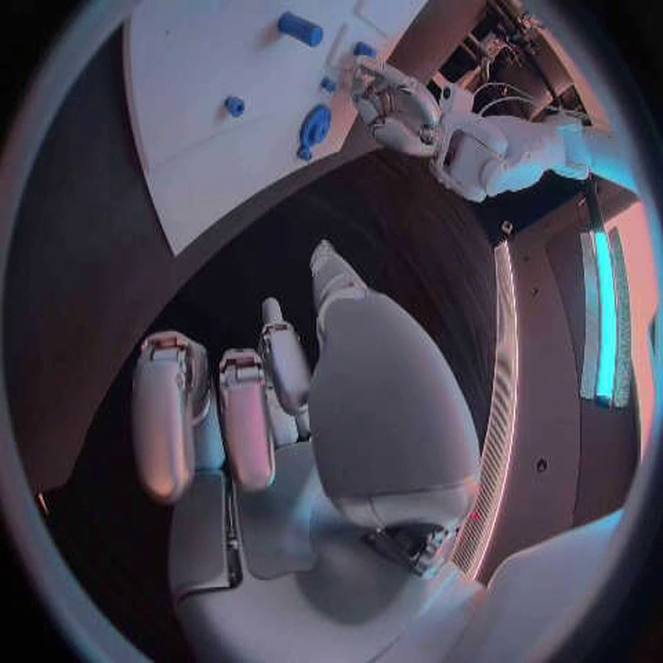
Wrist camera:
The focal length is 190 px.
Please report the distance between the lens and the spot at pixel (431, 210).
120 centimeters or so.
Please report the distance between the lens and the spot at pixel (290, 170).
28 centimeters or so.
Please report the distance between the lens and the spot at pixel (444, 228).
123 centimeters or so.
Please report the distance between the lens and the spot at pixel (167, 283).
20 centimeters or so.
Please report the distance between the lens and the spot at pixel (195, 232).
19 centimeters or so.
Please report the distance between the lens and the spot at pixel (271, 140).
19 centimeters or so.
